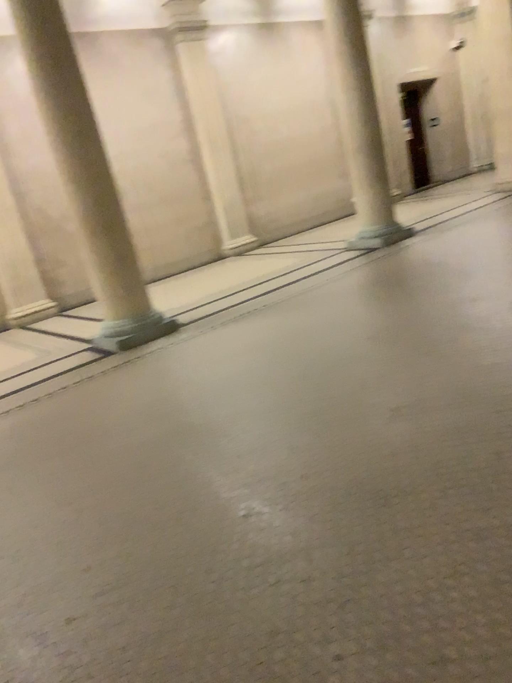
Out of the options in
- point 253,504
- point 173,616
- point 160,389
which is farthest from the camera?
point 160,389

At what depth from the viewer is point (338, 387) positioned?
3.61 meters

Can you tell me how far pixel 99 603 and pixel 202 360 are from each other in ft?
9.19

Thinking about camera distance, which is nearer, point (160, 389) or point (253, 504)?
point (253, 504)

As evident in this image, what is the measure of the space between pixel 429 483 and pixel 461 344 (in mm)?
1633

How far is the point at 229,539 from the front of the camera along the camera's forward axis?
2344 mm

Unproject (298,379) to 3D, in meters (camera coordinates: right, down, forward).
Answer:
(0.30, 0.31, 3.91)

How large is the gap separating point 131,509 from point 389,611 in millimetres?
1396

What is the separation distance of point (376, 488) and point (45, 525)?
5.29 feet

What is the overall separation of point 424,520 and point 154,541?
1.13m

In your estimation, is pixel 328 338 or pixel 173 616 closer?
pixel 173 616

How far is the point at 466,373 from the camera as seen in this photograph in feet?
11.0

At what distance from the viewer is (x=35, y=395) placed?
4.92 m

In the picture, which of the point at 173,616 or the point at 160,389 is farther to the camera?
the point at 160,389

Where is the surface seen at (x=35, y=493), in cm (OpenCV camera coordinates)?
(-122, 88, 315)

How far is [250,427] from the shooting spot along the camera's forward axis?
3365mm

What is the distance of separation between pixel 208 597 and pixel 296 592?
1.06 ft

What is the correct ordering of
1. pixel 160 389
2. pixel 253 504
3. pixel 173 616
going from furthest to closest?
pixel 160 389, pixel 253 504, pixel 173 616

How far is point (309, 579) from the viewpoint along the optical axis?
6.64ft

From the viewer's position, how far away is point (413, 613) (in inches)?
69.6

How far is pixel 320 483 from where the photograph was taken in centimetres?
260

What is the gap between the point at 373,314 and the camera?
4.86 m

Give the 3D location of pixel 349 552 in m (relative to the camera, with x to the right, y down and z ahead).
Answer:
(0.35, 0.81, 2.11)
